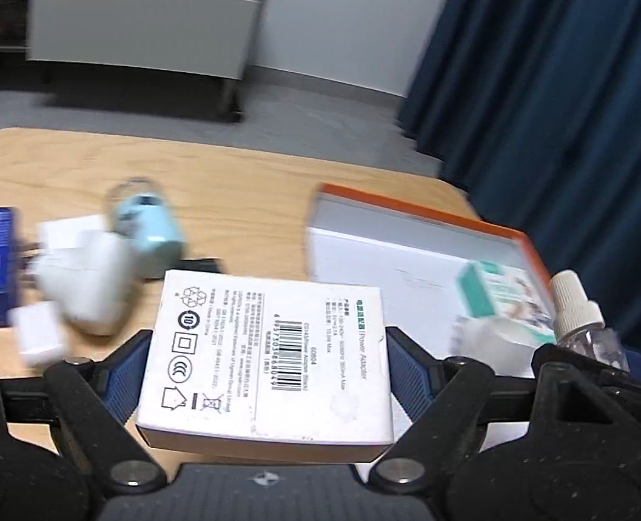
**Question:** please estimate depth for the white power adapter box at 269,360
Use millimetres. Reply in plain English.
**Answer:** 123mm from the camera.

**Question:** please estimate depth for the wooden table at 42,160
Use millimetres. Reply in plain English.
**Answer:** 362mm from the camera.

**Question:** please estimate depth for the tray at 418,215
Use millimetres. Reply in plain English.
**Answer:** 406mm from the camera.

